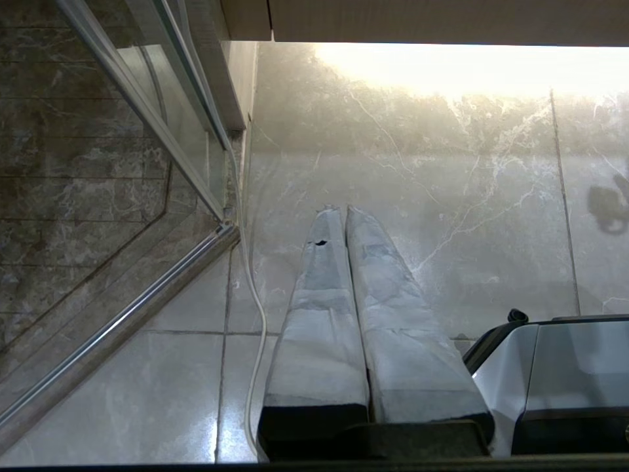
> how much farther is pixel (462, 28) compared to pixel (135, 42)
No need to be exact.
About 9 inches.
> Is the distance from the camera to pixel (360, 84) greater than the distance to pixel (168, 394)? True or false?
True.
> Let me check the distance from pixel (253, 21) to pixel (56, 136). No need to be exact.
About 18 inches.
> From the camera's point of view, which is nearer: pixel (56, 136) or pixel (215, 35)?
Pixel (215, 35).
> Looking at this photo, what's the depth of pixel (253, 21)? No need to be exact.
About 22 inches.
